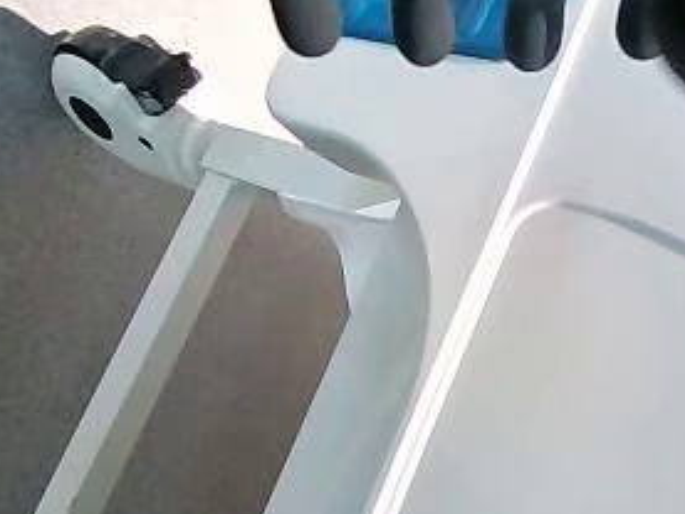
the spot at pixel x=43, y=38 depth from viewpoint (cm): 61
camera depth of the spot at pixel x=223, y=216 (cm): 53
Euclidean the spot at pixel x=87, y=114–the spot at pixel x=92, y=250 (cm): 11
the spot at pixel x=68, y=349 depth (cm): 65
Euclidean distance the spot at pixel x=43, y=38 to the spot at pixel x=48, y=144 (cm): 7
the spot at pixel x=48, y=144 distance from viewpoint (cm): 62
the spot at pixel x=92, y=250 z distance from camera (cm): 65
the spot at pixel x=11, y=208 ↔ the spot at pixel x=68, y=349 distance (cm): 11
